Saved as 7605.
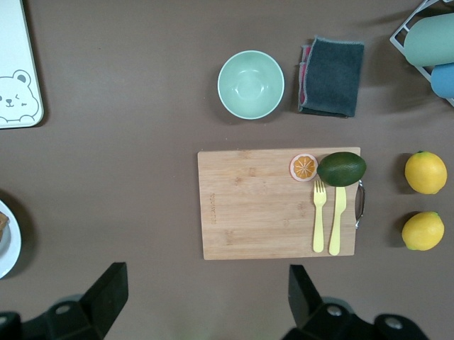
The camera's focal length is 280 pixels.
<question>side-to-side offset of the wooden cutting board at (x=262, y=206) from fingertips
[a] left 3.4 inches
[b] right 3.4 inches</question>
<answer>b</answer>
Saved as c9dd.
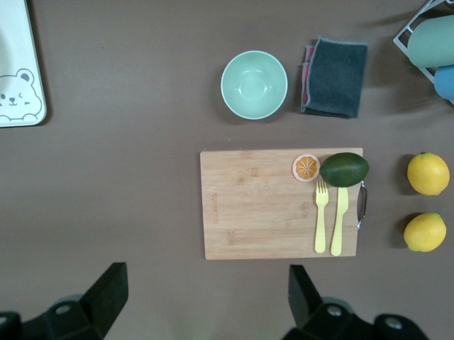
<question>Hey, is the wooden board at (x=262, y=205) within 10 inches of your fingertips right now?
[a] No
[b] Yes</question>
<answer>a</answer>
